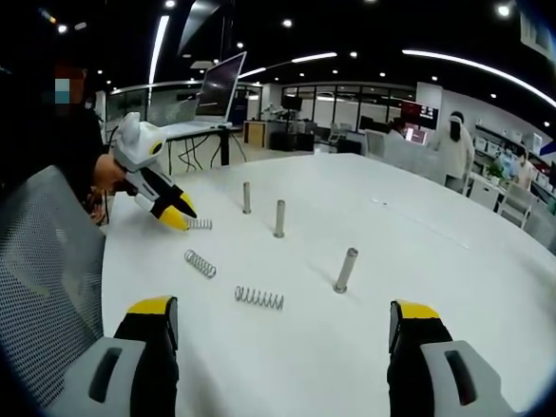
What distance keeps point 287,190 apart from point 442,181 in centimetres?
112.7

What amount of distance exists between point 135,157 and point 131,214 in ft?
0.578

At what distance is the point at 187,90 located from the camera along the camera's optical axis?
4.794m

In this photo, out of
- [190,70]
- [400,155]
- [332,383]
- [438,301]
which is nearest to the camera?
[332,383]

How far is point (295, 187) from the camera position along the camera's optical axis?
1.690ft

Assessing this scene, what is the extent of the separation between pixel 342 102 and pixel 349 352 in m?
6.565

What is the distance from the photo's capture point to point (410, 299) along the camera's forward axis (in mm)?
192

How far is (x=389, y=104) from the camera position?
184.85 inches

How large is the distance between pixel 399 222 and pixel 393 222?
0.020 metres

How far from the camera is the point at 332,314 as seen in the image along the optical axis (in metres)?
0.183

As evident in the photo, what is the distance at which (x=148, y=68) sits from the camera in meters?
3.742

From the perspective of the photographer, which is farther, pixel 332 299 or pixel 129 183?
pixel 129 183

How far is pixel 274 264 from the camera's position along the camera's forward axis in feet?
0.827

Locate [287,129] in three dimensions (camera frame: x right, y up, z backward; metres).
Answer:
(0.236, 1.988, -4.794)

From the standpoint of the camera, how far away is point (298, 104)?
4559 millimetres

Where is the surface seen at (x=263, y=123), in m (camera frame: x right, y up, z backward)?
(-0.356, 2.132, -4.690)

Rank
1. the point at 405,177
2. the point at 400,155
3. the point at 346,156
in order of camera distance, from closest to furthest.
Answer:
1. the point at 405,177
2. the point at 346,156
3. the point at 400,155

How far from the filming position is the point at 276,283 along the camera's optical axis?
0.222 m

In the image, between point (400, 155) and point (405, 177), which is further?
point (400, 155)

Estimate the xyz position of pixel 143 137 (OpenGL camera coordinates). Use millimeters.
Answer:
(-190, 103, -227)

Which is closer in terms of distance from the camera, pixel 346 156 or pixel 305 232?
pixel 305 232

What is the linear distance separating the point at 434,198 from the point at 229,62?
2.806ft

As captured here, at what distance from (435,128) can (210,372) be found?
3.465 metres
